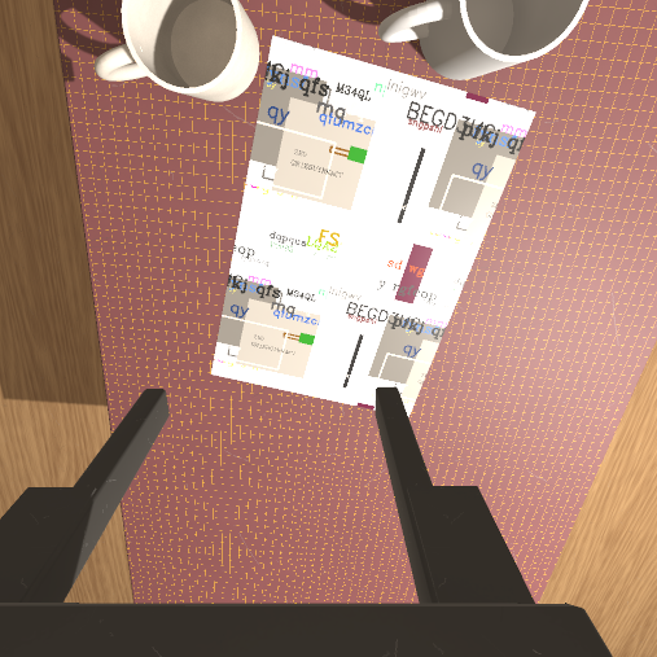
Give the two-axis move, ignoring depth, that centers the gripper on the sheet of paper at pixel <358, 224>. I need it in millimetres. 54 mm to the right, 36 mm up.
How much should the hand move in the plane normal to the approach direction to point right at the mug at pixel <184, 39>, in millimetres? 80 mm to the left, 171 mm up.
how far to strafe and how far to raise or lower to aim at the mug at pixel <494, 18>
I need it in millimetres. 144 mm to the right, 183 mm up.
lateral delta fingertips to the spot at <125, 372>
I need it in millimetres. 174 mm to the left.
